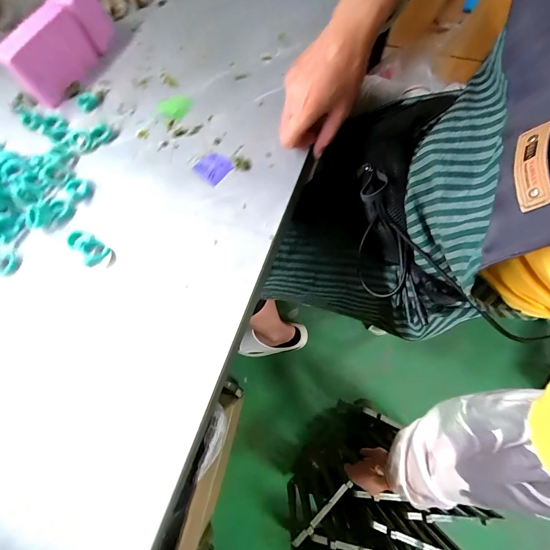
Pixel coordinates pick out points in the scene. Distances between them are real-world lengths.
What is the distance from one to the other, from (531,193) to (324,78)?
0.697 feet

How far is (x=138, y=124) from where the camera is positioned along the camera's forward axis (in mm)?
394

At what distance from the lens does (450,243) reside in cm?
30.3

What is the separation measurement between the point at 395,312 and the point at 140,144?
0.449m

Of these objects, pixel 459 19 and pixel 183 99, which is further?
pixel 459 19

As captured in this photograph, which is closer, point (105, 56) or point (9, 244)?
point (9, 244)

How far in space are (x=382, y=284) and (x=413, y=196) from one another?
0.145 meters

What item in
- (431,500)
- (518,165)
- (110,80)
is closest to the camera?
(518,165)

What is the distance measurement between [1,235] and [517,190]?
500 millimetres

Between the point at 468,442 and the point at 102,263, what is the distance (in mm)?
471

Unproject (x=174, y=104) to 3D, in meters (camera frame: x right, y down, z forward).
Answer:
(-0.139, -0.236, 0.380)

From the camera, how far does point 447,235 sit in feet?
0.994

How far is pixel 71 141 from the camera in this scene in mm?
370

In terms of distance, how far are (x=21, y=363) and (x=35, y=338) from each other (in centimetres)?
3.0

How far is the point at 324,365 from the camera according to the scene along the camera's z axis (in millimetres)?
931

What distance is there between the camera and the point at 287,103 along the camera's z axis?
0.314 meters

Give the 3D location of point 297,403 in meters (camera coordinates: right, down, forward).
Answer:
(0.076, 0.429, 0.916)

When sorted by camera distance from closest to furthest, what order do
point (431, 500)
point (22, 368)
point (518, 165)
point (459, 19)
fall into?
point (518, 165) → point (22, 368) → point (431, 500) → point (459, 19)

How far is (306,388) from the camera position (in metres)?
0.927

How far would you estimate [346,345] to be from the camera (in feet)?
3.017

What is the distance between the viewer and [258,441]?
86.6cm

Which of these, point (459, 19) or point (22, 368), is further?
point (459, 19)

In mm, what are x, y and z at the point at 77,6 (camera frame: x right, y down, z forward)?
(-283, -384, 394)
